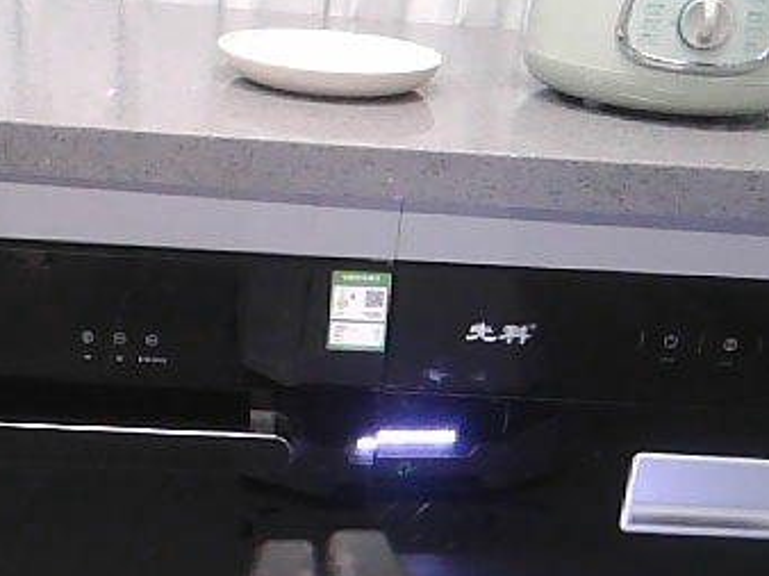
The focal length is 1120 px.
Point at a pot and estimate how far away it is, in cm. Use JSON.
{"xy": [640, 26], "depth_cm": 88.9}
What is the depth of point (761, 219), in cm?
82.6
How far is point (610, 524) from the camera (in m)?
0.94
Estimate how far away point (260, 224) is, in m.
0.83
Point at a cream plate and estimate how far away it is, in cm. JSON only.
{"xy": [356, 71], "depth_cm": 89.9}
